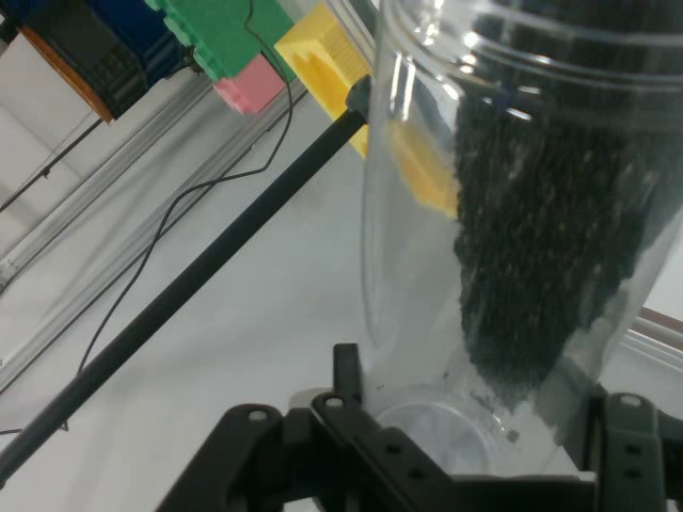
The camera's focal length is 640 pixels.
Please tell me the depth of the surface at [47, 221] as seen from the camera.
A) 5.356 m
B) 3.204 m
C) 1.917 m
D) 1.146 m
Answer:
B
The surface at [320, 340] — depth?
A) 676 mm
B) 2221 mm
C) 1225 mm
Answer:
C
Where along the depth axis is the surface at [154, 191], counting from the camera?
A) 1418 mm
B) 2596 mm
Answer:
B
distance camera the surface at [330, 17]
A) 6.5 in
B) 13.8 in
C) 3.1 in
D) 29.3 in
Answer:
D
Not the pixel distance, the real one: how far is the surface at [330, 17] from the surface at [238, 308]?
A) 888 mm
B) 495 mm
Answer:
A
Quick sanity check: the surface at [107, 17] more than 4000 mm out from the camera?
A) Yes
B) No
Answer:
B
